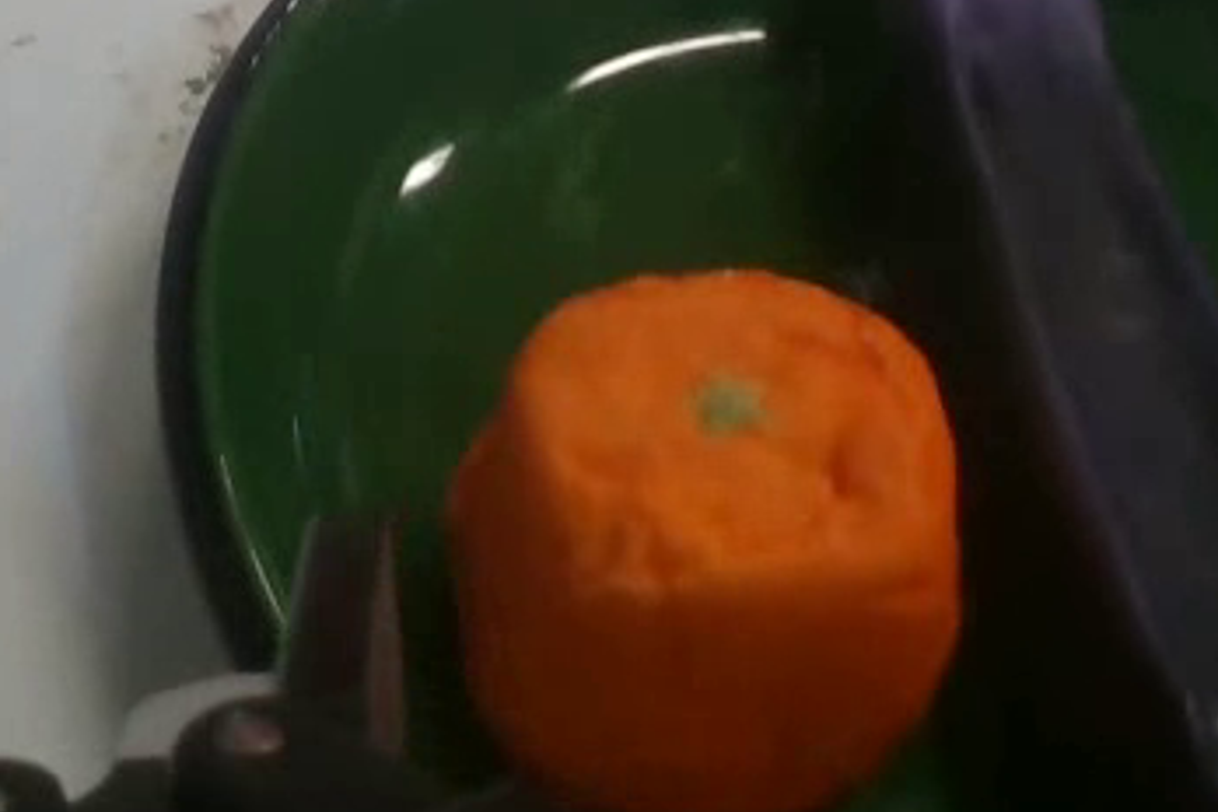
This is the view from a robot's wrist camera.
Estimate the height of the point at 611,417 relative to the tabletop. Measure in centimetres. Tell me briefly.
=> Measured up from the tabletop, the point at 611,417 is at 4.8 centimetres.
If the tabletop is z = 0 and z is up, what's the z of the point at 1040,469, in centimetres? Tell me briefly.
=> The point at 1040,469 is 3.2 centimetres above the tabletop.
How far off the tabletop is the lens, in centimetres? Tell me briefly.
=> The camera is 25.0 centimetres above the tabletop.
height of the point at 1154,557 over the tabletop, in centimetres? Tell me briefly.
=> Relative to the tabletop, the height of the point at 1154,557 is 3.7 centimetres.
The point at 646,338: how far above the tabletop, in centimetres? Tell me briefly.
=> The point at 646,338 is 4.8 centimetres above the tabletop.
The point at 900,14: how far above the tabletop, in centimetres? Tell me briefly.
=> Relative to the tabletop, the height of the point at 900,14 is 2.8 centimetres.
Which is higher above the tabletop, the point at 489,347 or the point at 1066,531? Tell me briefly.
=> The one that's higher is the point at 1066,531.
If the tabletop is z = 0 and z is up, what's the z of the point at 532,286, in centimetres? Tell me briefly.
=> Relative to the tabletop, the height of the point at 532,286 is 0.0 centimetres.
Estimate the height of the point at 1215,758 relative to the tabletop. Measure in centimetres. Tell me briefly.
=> The point at 1215,758 is 3.7 centimetres above the tabletop.
